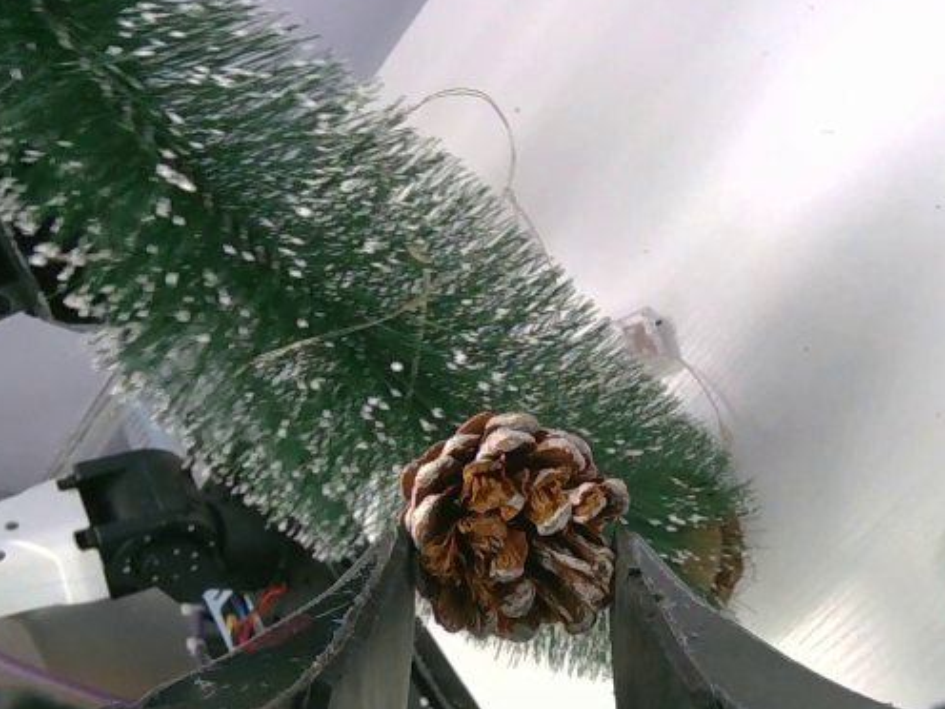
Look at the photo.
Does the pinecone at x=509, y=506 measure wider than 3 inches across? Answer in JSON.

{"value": false}

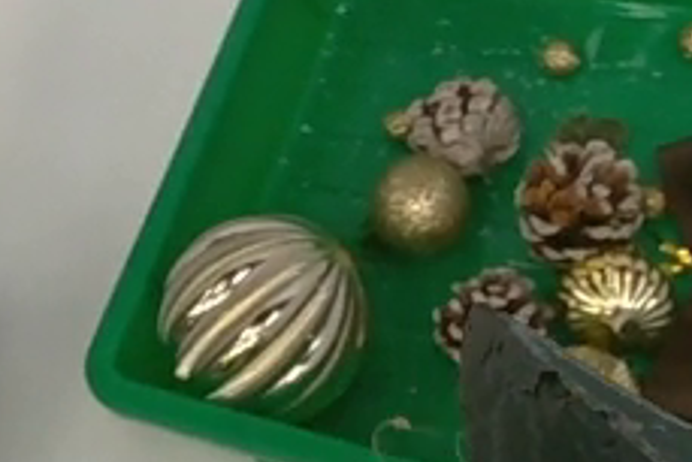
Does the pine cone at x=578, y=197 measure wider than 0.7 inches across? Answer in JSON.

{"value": true}

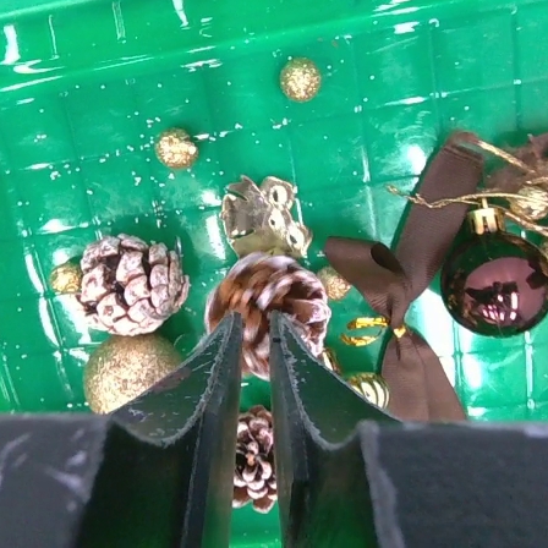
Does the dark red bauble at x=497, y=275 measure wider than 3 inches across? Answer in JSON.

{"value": false}

